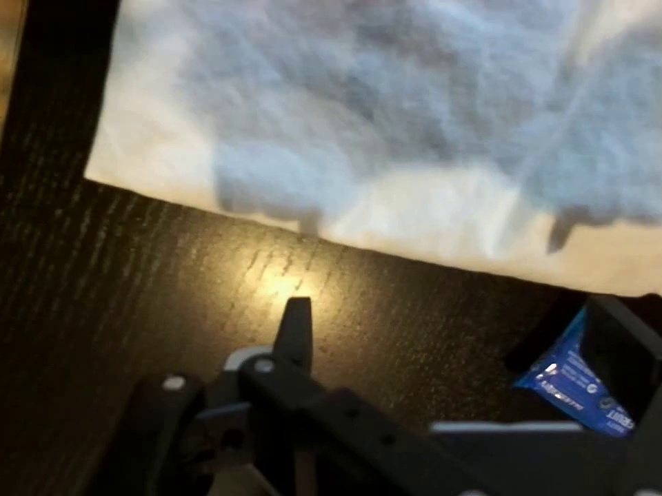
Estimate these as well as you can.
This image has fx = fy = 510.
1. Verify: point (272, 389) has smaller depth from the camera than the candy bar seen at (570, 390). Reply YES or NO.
YES
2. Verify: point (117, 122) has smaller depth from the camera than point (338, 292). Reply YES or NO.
YES
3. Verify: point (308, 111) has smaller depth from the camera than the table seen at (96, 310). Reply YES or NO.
YES
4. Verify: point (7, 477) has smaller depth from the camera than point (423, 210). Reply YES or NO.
NO
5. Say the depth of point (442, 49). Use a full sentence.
Judging by eye, point (442, 49) is 6.9 in from the camera.
